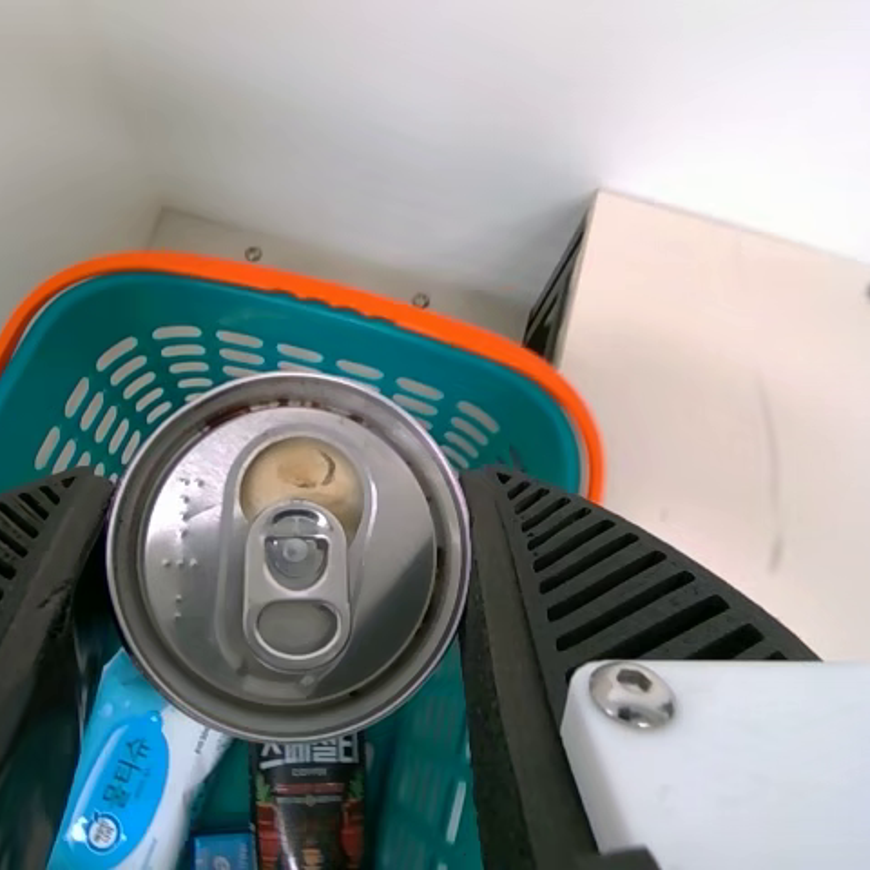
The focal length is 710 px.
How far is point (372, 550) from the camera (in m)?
0.110
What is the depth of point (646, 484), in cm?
36.2
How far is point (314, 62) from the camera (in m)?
0.397
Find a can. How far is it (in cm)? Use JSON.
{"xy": [289, 544], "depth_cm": 10.5}
